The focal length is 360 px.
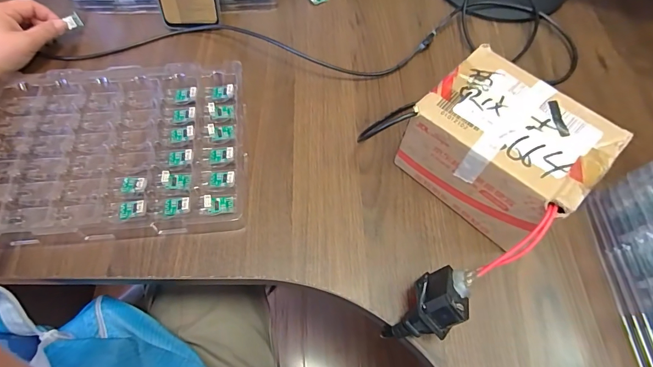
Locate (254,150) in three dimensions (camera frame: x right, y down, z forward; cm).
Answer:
(-8.0, -3.6, 39.2)

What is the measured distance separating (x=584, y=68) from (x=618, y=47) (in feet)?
0.232

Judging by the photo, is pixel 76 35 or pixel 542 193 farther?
pixel 76 35

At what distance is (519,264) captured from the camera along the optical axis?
34.9cm

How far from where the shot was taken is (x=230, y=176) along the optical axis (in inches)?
14.32

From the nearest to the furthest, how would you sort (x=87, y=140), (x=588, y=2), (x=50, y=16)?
(x=87, y=140), (x=50, y=16), (x=588, y=2)

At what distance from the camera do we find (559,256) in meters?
0.360

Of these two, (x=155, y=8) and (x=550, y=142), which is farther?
(x=155, y=8)

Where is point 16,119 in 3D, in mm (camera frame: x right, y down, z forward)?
(-344, -71, 381)

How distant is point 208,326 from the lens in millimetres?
433

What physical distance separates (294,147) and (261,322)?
9.56 inches

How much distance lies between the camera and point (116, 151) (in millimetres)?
373

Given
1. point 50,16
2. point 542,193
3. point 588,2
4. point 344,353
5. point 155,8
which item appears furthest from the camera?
point 344,353

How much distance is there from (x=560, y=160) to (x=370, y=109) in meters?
0.209

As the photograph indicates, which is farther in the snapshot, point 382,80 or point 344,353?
point 344,353

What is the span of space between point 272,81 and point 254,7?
13.7 centimetres

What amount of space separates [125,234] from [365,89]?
1.043 feet

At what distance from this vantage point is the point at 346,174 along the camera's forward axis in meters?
0.387

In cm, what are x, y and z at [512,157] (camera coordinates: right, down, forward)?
(14.6, -2.0, 29.5)

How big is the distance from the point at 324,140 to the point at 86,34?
0.352 m

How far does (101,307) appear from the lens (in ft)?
1.329

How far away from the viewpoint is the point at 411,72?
466mm

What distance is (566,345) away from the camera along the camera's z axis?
31.9cm
